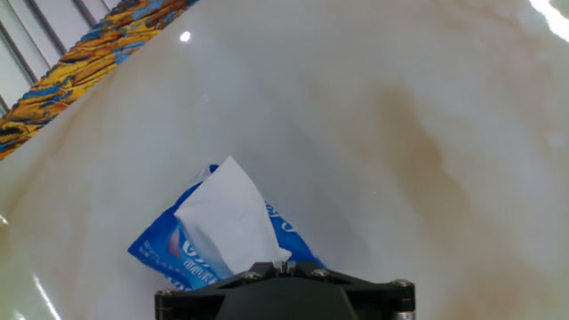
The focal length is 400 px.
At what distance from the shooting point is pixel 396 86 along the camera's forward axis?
0.338 metres

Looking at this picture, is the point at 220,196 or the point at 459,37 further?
the point at 459,37

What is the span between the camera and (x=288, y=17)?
35.5 centimetres

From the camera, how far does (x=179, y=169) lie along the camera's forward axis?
1.168ft

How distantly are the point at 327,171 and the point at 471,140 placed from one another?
4.68 inches

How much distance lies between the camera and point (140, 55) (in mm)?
370

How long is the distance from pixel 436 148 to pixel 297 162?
11.5cm

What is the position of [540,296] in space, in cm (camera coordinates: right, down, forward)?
(19.7, 10.2, 31.4)

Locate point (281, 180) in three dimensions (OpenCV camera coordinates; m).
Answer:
(-0.006, 0.013, 0.344)

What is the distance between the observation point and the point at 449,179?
0.327 m

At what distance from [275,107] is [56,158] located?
0.208 metres

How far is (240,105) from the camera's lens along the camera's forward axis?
35.4 centimetres

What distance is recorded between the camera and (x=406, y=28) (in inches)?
13.41

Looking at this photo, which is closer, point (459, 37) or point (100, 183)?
point (459, 37)

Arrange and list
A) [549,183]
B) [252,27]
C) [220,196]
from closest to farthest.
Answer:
[220,196] < [549,183] < [252,27]

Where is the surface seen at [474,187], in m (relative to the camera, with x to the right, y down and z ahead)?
(0.150, 0.017, 0.325)

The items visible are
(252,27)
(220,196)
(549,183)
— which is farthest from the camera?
(252,27)

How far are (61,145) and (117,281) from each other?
135 mm

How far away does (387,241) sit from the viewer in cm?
33.0

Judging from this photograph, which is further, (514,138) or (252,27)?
(252,27)

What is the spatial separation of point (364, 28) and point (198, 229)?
0.712 feet

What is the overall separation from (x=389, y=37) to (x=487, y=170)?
136 millimetres

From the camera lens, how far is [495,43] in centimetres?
33.0
